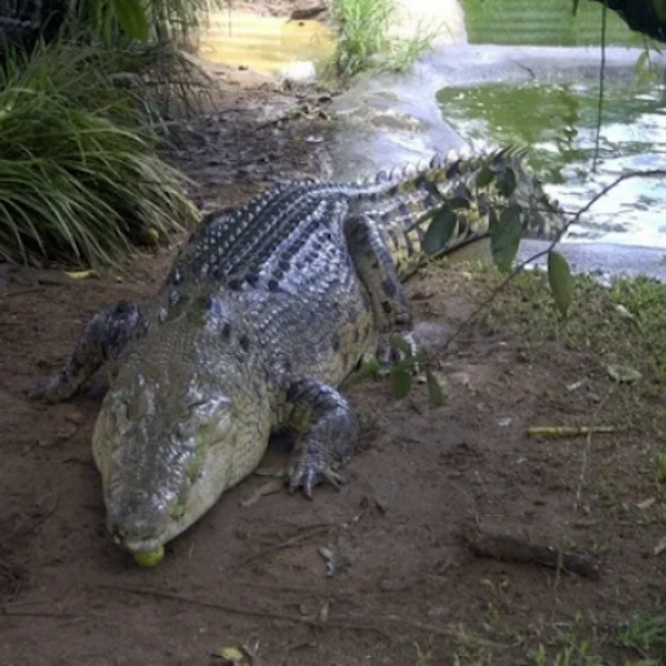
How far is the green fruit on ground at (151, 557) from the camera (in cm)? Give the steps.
Endpoints: (133, 558), (165, 550)
Actual size ≈ 9.8 cm
Apparent size = √((165 − 133)² + (558 − 550)²) = 33 px
Focal length ≈ 1190 px
Depth = focal length × actual size ÷ apparent size = 1190 × 9.8 ÷ 33 = 353.4 cm
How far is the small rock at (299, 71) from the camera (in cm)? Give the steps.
Endpoints: (278, 71), (316, 71)
Actual size ≈ 31.8 cm
Apparent size = 316 − 278 = 38 px
Depth = focal length × actual size ÷ apparent size = 1190 × 31.8 ÷ 38 = 995.8 cm
